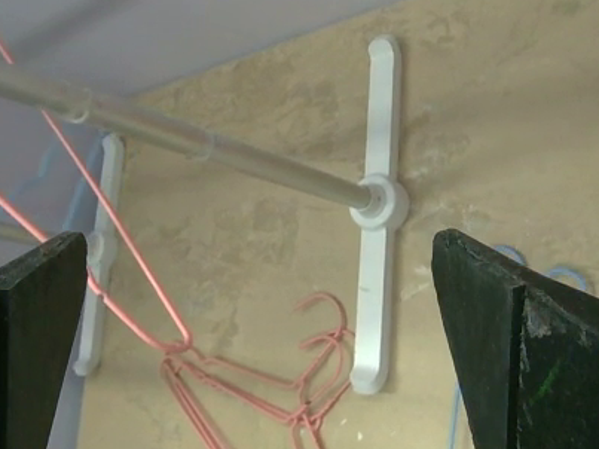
Seen from the camera, of the point at (489, 448) and the point at (567, 37) the further one is the point at (567, 37).
The point at (526, 274) is at a depth of 11.5 cm.
The range from the camera to the point at (375, 9) is 68.0 cm.
The vector from the point at (451, 317) to the point at (528, 146) has a length of 45.1 cm.
The point at (567, 37) and the point at (526, 274) are 50.5 cm apart.
